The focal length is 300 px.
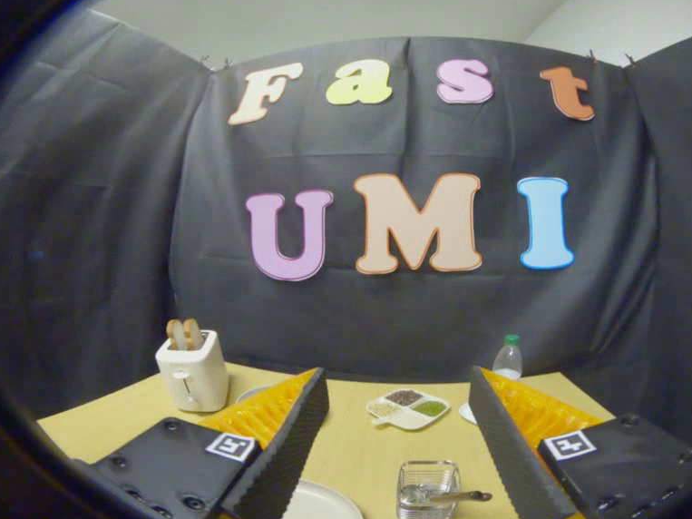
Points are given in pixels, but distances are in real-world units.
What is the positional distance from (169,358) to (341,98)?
99.9cm

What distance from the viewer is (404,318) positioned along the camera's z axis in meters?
0.823

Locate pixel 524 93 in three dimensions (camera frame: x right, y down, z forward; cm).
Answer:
(56.0, -64.8, 71.2)

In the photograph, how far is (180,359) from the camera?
539 millimetres

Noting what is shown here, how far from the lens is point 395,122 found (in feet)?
2.714

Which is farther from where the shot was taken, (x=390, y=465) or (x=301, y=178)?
(x=301, y=178)

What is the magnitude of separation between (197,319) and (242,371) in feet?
1.050

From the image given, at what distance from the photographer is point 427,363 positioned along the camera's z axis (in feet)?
2.641

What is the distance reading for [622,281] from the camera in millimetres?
613

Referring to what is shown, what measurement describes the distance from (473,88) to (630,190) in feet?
2.148

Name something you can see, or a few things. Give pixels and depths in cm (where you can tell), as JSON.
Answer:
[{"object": "utensil", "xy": [451, 495]}, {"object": "wooden table", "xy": [365, 462], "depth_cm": 42.2}]

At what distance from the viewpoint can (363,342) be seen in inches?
33.60

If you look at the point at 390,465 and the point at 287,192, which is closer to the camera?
the point at 390,465

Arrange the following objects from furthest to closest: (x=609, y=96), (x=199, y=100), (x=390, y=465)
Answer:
1. (x=199, y=100)
2. (x=609, y=96)
3. (x=390, y=465)

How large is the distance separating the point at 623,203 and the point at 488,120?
53.7 centimetres

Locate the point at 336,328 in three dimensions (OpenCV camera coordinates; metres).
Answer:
(-0.035, 0.234, 0.874)

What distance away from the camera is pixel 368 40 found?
2.801ft

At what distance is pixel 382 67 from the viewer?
84.4 cm
